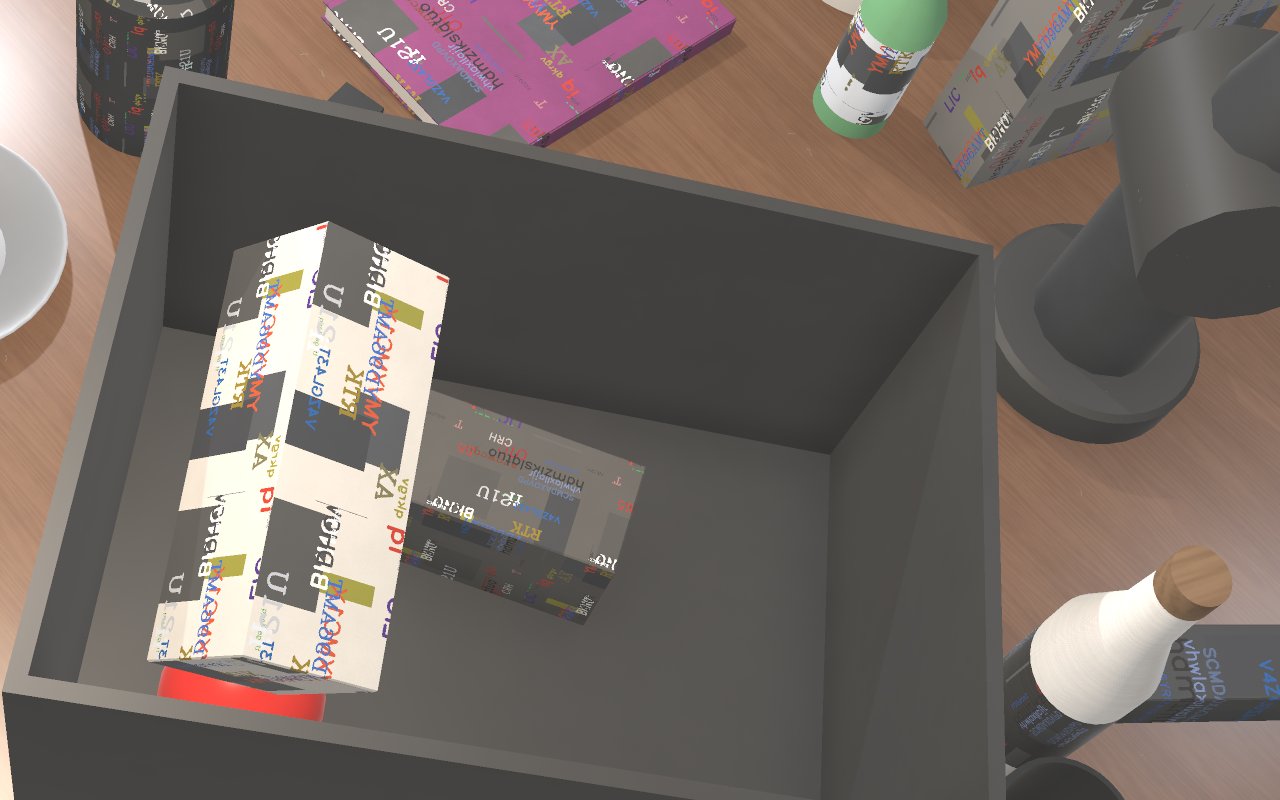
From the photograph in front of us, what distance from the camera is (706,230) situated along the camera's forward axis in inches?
35.99

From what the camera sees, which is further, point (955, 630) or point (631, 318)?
point (631, 318)

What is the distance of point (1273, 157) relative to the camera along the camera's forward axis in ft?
3.15

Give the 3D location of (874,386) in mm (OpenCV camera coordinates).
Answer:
(128, -7, 1028)

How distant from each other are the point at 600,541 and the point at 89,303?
316 millimetres

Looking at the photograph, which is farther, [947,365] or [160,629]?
[947,365]

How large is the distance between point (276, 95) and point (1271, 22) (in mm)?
825

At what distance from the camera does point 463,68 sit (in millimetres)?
1150

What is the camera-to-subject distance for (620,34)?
3.920ft

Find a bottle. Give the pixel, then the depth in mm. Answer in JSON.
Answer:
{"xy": [1103, 656], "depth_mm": 892}

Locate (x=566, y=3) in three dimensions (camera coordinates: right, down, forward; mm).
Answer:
(-47, -251, 1196)

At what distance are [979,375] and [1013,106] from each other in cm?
33.0

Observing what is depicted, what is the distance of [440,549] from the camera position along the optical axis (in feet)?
3.20

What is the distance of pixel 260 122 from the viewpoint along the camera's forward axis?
0.87 metres

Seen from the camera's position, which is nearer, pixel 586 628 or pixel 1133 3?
pixel 586 628

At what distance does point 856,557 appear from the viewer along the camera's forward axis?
3.323ft

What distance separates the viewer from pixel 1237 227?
3.172ft

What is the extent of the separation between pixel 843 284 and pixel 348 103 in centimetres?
33.5

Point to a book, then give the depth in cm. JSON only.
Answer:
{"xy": [522, 56], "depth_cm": 116.6}
